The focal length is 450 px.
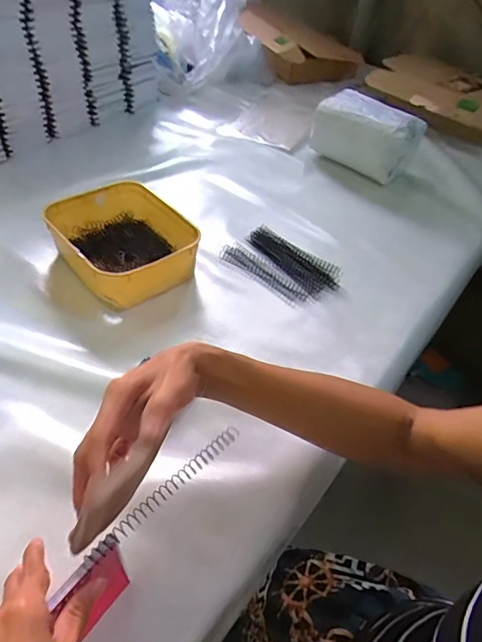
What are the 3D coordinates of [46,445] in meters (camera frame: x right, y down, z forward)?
(-0.196, 0.126, 0.456)

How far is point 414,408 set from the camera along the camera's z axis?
1.371 ft

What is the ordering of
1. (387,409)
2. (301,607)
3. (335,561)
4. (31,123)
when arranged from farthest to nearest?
(31,123)
(335,561)
(301,607)
(387,409)

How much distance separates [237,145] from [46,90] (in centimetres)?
38.6

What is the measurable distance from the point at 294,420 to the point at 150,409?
161mm

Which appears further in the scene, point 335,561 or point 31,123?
point 31,123

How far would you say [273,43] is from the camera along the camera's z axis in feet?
4.027

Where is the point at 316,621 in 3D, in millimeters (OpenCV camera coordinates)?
(82, 329, 497)

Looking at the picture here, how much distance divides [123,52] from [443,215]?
753 mm

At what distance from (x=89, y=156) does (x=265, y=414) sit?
0.812 m

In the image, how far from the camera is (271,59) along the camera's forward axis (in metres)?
1.215

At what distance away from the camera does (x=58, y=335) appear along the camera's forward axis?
0.550 meters

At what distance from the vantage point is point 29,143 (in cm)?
88.5

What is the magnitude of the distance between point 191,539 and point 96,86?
3.003 ft

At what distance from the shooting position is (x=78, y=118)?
95.2 cm

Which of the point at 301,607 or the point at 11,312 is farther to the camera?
the point at 11,312

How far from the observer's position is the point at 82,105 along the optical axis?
3.098 ft

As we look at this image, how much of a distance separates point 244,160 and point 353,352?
51.7 centimetres

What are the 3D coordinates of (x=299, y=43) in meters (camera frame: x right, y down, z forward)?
(0.151, -0.721, 1.179)

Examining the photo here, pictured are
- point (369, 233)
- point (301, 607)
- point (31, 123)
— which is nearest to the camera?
point (301, 607)

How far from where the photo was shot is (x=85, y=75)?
36.27 inches

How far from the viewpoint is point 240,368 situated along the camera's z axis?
416 mm

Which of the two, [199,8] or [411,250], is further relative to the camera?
[199,8]
